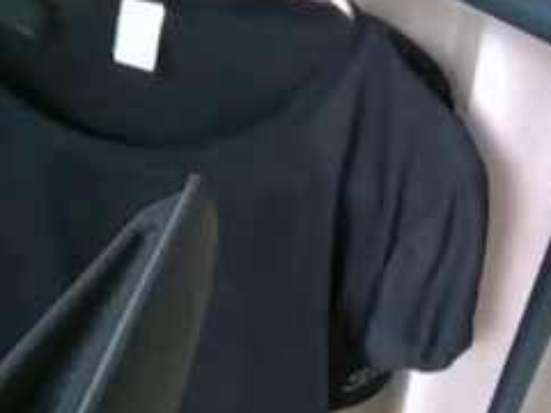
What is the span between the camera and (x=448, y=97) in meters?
0.602

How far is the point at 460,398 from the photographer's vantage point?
823 mm

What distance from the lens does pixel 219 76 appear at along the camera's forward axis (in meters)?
0.539

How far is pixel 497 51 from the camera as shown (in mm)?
590

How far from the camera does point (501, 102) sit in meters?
0.608

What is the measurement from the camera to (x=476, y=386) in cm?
79.6

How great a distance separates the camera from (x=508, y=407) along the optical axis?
1.430 feet
